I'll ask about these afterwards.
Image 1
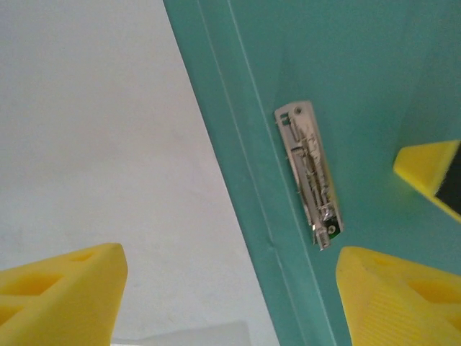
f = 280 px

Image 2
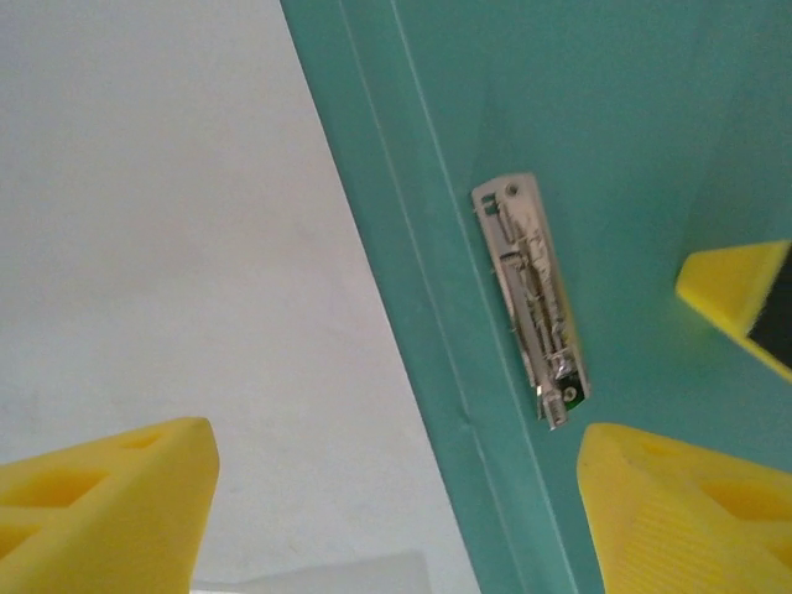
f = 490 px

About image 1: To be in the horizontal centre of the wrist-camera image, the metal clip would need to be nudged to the left.
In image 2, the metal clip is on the right.
